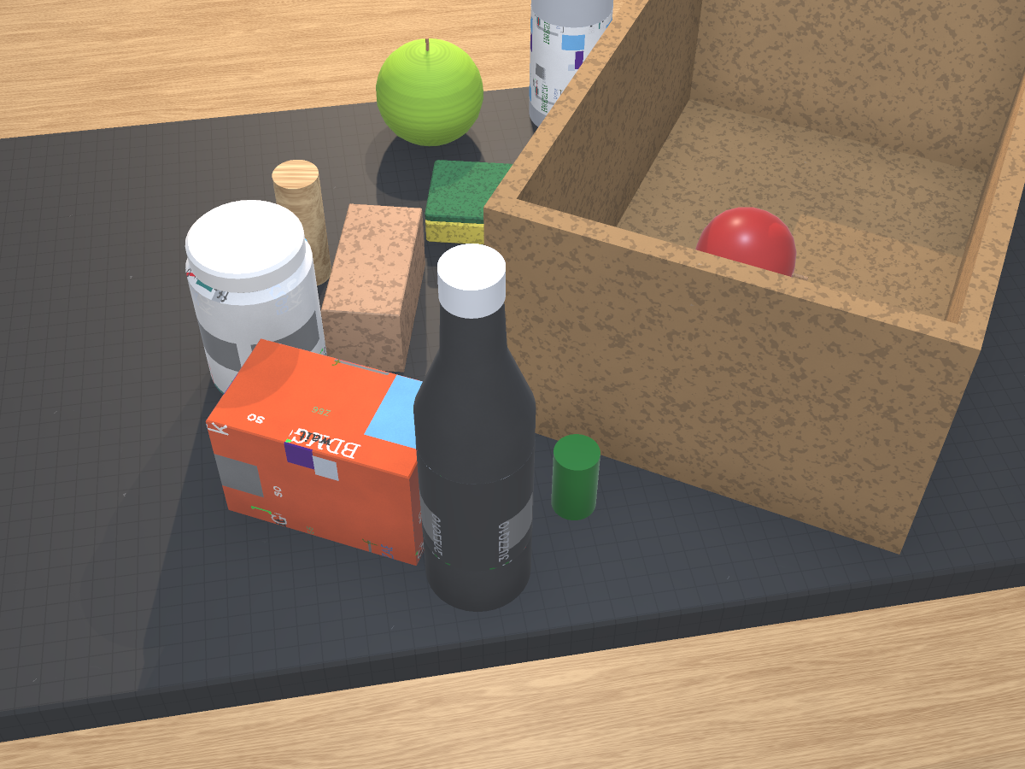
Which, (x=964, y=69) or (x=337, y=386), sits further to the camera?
(x=964, y=69)

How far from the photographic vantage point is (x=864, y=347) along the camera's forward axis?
0.65 metres

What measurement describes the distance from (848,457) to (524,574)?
0.19 metres

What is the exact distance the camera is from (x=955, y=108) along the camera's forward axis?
0.95 metres

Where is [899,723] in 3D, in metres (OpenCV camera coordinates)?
(0.425, 0.372, 1.426)

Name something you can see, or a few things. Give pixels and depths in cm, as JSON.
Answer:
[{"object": "bottle", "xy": [475, 442], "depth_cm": 61.3}, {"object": "jar", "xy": [251, 284], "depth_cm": 73.8}]

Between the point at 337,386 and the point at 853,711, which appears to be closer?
the point at 337,386

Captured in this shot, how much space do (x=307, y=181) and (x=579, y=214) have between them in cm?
17.6

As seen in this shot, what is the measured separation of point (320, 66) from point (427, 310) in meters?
1.49

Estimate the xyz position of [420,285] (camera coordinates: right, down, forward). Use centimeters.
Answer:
(-6.3, -6.8, 89.0)

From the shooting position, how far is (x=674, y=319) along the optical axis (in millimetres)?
689

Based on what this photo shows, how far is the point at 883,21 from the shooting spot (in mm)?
923

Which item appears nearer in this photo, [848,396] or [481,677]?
[848,396]

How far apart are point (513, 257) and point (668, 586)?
204 millimetres

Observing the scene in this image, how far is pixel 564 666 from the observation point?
4.823 ft

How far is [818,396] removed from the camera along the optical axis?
2.246 feet

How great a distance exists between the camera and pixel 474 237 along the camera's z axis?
915mm

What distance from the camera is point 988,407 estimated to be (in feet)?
2.70
